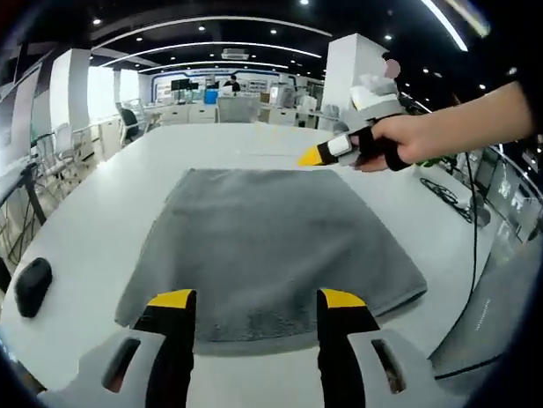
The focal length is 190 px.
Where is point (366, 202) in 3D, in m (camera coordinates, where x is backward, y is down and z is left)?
(-0.365, -0.005, -0.204)

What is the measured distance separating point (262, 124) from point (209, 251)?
95.1cm

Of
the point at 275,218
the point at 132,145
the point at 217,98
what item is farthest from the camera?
the point at 217,98

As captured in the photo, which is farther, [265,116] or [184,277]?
[265,116]

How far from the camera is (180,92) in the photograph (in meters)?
4.407

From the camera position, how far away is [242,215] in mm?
278

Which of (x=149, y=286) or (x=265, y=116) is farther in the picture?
(x=265, y=116)

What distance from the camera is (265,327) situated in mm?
141

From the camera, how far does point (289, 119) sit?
266.1cm

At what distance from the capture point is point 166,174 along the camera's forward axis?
1.221ft

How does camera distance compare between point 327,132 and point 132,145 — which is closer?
point 132,145

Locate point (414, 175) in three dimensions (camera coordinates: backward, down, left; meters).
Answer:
(-0.658, -0.131, -0.653)

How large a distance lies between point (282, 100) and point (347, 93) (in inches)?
48.98

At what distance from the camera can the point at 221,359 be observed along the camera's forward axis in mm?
109

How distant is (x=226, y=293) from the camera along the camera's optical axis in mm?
167

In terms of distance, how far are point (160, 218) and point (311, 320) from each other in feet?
0.797

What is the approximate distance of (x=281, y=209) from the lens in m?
0.304

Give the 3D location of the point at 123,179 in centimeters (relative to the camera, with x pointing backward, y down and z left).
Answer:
(-33.5, -6.0, 34.5)

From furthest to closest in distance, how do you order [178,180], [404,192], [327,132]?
[327,132] → [404,192] → [178,180]

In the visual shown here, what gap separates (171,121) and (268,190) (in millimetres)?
2679

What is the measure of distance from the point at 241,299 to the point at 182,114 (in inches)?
109.95

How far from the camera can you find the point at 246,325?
0.462ft

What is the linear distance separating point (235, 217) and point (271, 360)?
20.1cm
